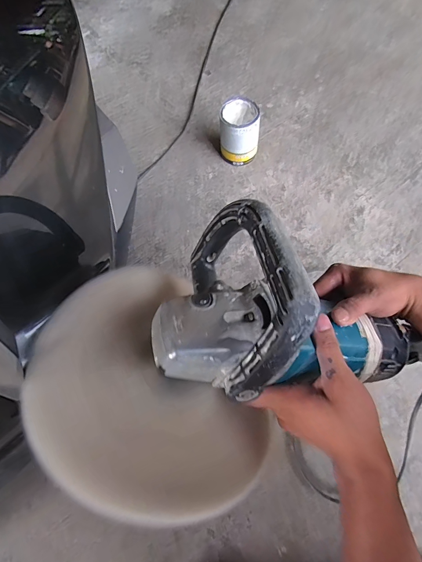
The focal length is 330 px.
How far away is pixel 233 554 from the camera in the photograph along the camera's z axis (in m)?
0.563

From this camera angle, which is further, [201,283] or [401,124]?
[401,124]

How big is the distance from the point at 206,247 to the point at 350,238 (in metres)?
0.544

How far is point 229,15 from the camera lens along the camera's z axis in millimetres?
1149

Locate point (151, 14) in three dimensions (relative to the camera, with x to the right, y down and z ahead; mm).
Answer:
(-210, -942, 1175)

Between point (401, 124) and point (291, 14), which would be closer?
point (401, 124)

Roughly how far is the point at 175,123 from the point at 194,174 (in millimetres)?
196

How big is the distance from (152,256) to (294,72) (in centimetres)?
73.5

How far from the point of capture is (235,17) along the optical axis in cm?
114.2

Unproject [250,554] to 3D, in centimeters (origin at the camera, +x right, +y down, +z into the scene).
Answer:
(6.6, 46.1, 56.0)

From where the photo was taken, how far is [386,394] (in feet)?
2.154

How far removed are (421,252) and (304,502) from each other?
0.595 metres

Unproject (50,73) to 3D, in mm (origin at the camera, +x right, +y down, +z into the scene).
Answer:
(-254, -327, 525)

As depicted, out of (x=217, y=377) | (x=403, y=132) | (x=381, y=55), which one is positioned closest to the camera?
(x=217, y=377)

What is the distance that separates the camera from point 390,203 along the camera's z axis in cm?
82.5

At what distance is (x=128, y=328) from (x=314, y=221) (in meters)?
0.612

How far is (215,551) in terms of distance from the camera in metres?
0.566

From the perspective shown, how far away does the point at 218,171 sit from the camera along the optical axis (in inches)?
35.11

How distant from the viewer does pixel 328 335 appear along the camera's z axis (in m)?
0.296

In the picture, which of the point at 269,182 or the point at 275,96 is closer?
the point at 269,182

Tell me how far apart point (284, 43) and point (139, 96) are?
50.4 cm

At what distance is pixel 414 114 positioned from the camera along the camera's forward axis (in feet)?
3.044

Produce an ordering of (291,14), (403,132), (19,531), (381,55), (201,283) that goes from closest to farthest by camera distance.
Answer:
(201,283) → (19,531) → (403,132) → (381,55) → (291,14)
